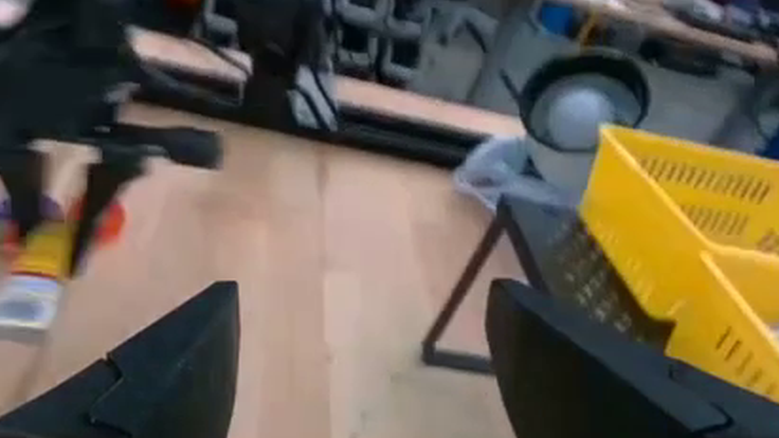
In order to align with the yellow basket at x=751, y=198, should the arm translate left or right?
Options: left | right
=> right
Along the approach direction, how far must the gripper still advance to reach the yellow basket at x=751, y=198?
Options: 44 cm | 15 cm | 26 cm
=> 26 cm
